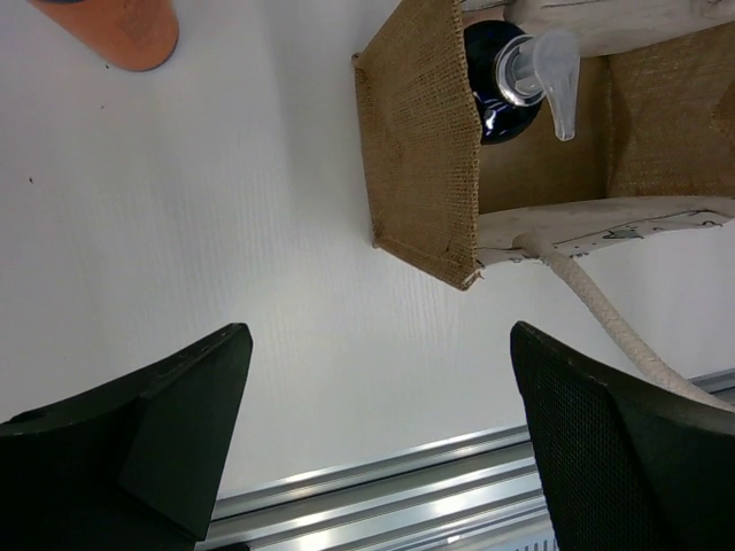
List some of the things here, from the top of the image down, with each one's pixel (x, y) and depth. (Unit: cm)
dark pump bottle: [511, 71], 18.3 cm
brown burlap storage basket: [659, 118], 29.6 cm

